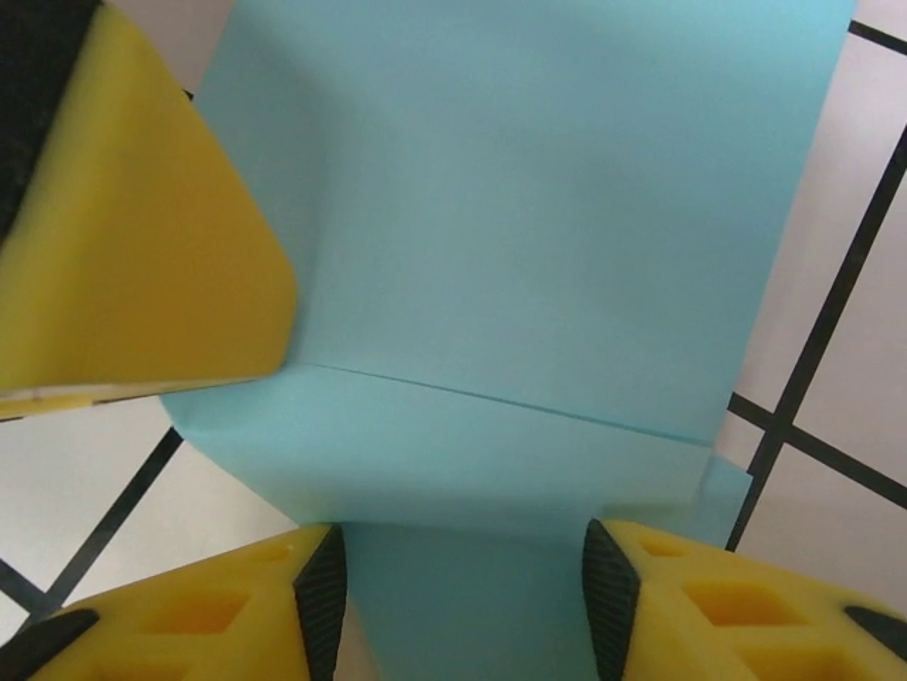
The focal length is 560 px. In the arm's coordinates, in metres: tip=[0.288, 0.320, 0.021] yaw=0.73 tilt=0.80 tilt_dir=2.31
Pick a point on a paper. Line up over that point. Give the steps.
Paper: pixel (539, 213)
Where the gripper would land: (465, 552)
Error right in the image ≈ 0.014 m
Error up in the image ≈ 0.058 m
Image right, in the arm's axes = (cos(yaw), sin(yaw)) = (cos(0.73), sin(0.73)) = (0.745, 0.667)
Image up, in the arm's axes = (-sin(yaw), cos(yaw)) = (-0.667, 0.745)
Move = error right * image right + error up * image up = 0.014 * (0.745, 0.667) + 0.058 * (-0.667, 0.745) = (-0.028, 0.053) m
Target = tip + move = (0.288, 0.320) + (-0.028, 0.053) = (0.260, 0.373) m
Distance to move = sqrt((-0.028)^2 + 0.053^2) = 0.060 m
Already lined up (within 0.02 m)? 0.060 >= 0.02, so no
